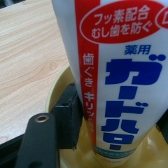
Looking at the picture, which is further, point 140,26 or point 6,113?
point 6,113

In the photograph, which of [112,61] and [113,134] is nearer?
[112,61]

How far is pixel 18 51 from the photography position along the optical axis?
24.5 cm

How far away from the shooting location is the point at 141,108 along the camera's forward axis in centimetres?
6.4

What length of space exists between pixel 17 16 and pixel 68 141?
284 mm

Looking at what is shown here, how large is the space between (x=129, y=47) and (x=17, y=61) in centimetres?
22.2

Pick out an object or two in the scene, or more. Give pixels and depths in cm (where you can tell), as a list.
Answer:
- yellow cup (56, 87)
- toothpaste tube (136, 70): 4.9 cm

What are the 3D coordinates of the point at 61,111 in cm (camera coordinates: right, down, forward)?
(-1.0, 1.3, 7.1)

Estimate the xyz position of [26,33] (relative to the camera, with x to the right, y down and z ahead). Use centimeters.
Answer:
(-9.4, -8.3, 26.4)

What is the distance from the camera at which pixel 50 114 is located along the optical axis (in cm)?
7.1

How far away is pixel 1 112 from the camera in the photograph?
0.196 meters

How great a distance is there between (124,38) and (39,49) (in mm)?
221

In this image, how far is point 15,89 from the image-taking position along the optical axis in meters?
0.211

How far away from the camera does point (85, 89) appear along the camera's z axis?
6.3 centimetres

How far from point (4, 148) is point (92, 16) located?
62 mm

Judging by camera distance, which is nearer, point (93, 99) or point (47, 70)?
point (93, 99)

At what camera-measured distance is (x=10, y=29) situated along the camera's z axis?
0.892ft

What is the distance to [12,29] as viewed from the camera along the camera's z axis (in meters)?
0.272
